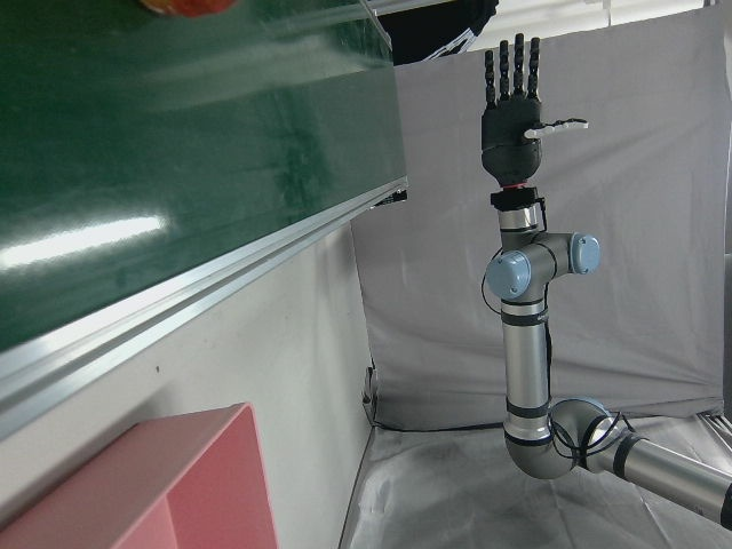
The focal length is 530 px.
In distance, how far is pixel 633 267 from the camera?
4.484 feet

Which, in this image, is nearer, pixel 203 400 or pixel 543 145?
pixel 203 400

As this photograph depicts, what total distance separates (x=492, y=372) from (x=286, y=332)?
79.7cm

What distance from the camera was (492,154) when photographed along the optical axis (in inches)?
40.02

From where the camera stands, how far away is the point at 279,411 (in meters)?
0.82

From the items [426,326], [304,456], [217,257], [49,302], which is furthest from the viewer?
[426,326]

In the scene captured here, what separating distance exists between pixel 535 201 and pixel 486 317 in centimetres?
52.4

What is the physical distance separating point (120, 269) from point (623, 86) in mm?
1372

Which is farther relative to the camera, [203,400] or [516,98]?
[516,98]

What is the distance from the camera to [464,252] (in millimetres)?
1449

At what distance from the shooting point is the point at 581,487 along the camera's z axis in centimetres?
117.9

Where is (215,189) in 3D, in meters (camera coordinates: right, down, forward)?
(-0.070, -0.039, 0.243)

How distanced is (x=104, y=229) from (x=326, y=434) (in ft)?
3.06

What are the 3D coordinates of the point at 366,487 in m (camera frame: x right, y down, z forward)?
(-0.004, 0.488, 1.203)

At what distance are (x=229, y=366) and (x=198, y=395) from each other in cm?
8.2

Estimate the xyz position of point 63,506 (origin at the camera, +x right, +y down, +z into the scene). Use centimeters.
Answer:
(-20.8, 15.9, 35.9)

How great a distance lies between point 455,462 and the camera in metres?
1.31

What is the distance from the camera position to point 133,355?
0.18 m

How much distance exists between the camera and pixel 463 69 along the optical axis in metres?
1.36

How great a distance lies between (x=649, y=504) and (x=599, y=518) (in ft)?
0.38

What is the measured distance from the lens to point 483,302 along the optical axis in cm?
146.7

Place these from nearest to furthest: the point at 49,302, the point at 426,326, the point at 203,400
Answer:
the point at 49,302, the point at 203,400, the point at 426,326

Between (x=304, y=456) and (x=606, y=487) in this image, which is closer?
(x=304, y=456)
